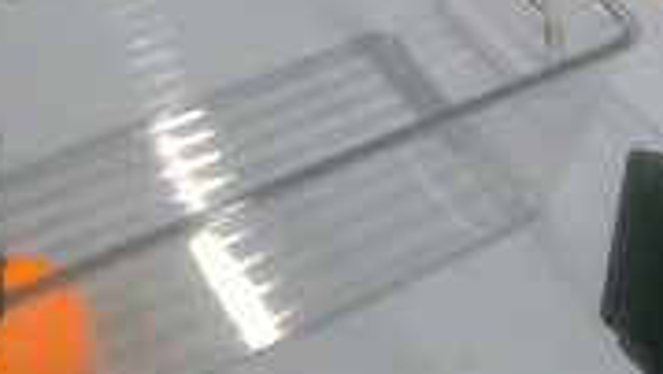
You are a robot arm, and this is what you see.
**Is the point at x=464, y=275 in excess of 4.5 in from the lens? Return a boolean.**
true

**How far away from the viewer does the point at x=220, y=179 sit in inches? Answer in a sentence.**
In camera coordinates, the point at x=220, y=179 has a depth of 10.1 in.

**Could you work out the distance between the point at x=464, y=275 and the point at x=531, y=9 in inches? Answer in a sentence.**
The point at x=464, y=275 and the point at x=531, y=9 are 3.1 in apart.

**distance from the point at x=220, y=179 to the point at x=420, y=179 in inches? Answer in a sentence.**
The distance of the point at x=220, y=179 from the point at x=420, y=179 is about 3.2 in.

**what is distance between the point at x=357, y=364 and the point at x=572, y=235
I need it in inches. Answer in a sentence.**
The distance separating the point at x=357, y=364 and the point at x=572, y=235 is roughly 3.2 in.

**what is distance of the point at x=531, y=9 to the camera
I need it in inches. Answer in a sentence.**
From where the picture was taken, the point at x=531, y=9 is about 9.4 in away.

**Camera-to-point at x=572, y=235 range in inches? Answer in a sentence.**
The point at x=572, y=235 is at a depth of 10.1 in.

